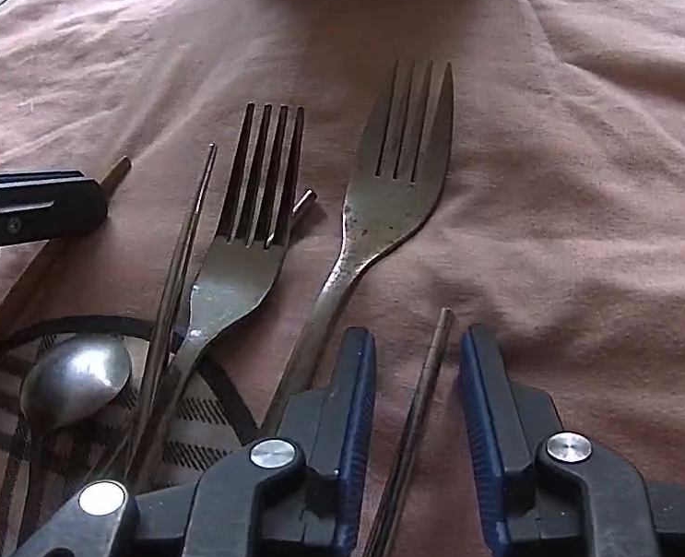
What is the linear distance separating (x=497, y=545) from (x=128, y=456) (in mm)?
98

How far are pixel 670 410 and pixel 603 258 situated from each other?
0.134ft

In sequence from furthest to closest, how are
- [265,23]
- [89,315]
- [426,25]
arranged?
[265,23], [426,25], [89,315]

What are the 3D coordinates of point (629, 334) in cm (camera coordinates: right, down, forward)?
(6.2, 1.4, 11.3)

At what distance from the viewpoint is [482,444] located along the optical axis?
87 mm

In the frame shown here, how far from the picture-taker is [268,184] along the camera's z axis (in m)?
0.153

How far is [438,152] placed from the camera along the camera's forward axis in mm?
153

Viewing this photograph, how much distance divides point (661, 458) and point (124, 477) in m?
0.124

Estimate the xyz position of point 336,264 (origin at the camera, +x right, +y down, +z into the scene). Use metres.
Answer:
(-0.002, -0.004, 0.144)

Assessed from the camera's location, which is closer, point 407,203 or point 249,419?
point 249,419

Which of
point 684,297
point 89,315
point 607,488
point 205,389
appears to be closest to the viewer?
point 607,488

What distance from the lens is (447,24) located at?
18.7 centimetres

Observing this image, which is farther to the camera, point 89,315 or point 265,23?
point 265,23

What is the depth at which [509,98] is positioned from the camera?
0.161 meters

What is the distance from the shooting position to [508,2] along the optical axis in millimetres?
187

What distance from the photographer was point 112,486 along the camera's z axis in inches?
2.96

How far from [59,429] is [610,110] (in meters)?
0.184

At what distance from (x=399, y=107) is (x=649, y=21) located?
0.099m

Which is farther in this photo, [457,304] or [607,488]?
[457,304]

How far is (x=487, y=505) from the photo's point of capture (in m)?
0.082

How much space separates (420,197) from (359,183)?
1.8cm

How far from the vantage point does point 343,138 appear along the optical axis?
0.168 metres

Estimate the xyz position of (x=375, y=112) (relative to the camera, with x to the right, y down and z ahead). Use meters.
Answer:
(0.010, -0.050, 0.167)
